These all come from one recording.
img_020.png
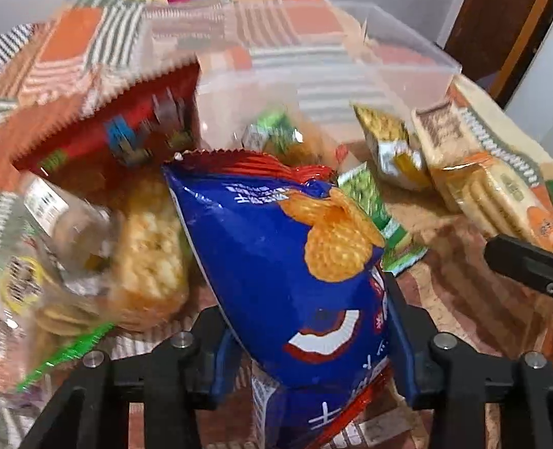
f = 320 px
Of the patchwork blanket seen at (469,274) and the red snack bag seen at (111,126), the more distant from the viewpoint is the patchwork blanket.
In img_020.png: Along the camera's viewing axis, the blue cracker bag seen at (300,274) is 3 in out.
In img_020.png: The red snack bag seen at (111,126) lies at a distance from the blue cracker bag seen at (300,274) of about 4 in.
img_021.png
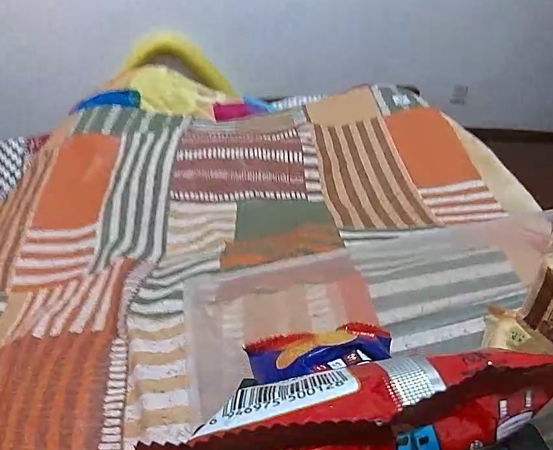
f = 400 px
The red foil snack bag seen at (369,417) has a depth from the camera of 3 in.
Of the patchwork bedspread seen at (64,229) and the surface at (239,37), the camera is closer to the patchwork bedspread seen at (64,229).
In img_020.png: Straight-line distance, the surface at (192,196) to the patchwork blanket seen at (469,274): 7 in.
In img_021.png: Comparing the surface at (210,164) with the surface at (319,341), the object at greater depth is the surface at (210,164).
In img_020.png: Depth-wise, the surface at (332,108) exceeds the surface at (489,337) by 3 in.
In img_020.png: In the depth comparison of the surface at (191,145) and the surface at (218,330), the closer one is the surface at (218,330).
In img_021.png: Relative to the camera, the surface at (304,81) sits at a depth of 60 in.
